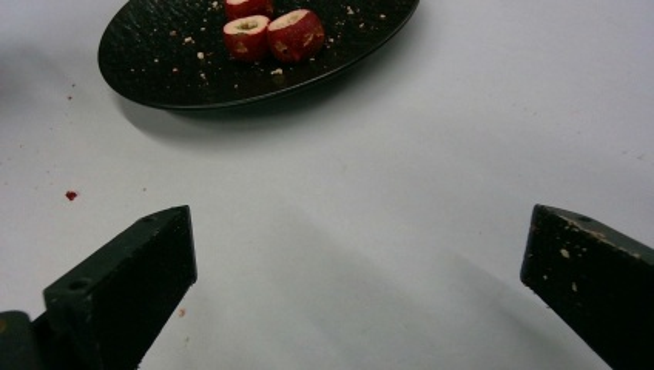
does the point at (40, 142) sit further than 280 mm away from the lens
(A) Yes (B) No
(B)
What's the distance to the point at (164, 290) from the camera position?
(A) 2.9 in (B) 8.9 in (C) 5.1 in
(A)
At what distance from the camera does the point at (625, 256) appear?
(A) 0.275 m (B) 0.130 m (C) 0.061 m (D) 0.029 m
(C)
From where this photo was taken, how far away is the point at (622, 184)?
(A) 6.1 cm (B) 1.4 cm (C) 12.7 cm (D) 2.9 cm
(C)
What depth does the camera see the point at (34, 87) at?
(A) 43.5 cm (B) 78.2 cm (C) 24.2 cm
(C)
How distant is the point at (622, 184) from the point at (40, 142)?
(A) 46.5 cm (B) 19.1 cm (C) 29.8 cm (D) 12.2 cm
(C)
